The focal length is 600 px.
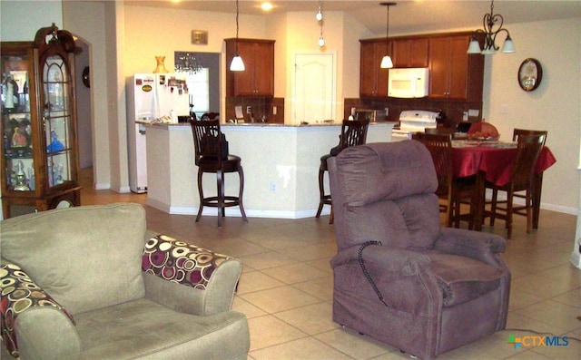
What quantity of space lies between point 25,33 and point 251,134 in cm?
269

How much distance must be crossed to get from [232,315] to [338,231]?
1.08 meters

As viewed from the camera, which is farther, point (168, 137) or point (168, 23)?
point (168, 23)

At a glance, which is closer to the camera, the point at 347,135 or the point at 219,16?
the point at 347,135

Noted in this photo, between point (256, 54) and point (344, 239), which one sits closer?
point (344, 239)

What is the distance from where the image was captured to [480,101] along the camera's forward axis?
319 inches

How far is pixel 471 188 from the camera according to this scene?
616 cm

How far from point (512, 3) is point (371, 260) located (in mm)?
5045

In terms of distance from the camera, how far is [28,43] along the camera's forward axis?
14.3 ft

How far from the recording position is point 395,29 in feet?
30.0

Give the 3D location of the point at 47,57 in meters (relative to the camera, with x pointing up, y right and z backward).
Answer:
(0.93, -1.84, -4.52)

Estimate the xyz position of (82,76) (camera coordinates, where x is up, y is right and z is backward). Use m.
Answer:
(1.80, -3.62, -10.38)

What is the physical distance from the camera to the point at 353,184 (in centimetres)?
344

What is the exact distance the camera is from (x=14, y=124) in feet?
14.8

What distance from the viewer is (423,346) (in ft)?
10.4

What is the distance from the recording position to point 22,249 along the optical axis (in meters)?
2.62

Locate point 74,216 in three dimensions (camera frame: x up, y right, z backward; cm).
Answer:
(-17, -102, -283)

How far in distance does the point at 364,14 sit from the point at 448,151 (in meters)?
3.83

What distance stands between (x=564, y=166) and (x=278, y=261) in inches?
165

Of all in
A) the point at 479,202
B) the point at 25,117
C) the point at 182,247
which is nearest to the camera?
the point at 182,247

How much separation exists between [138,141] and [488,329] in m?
5.99

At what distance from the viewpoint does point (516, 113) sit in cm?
772

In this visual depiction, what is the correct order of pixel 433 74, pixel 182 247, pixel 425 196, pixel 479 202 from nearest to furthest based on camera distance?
1. pixel 182 247
2. pixel 425 196
3. pixel 479 202
4. pixel 433 74
